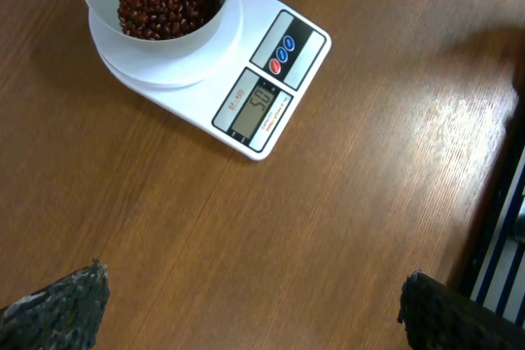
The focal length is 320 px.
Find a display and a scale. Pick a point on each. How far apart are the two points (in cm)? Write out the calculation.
Display: pixel (254, 111), depth ≈ 30.6 cm
Scale: pixel (232, 86), depth ≈ 30.4 cm
Offset across the image ≈ 3.2 cm
Depth offset = 30.6 − 30.4 = 0.2 cm
Distance = √(offset across the image² + depth offset²) = √(3.2² + 0.2²) = 3.2 cm
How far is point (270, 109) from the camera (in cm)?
30.9
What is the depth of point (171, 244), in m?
0.301
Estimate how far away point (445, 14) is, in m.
0.353
